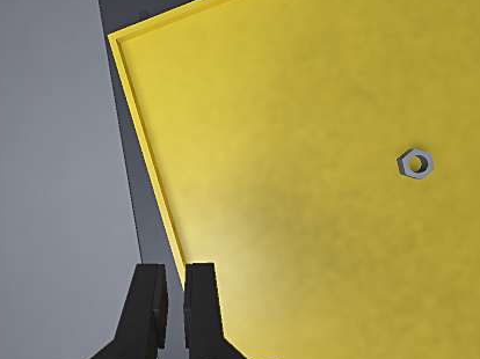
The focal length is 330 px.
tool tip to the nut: 0.166 meters
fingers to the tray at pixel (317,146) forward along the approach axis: 0.105 meters
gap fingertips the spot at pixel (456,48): 0.211 meters
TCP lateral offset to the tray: right 0.082 meters
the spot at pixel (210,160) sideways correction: right 0.014 meters
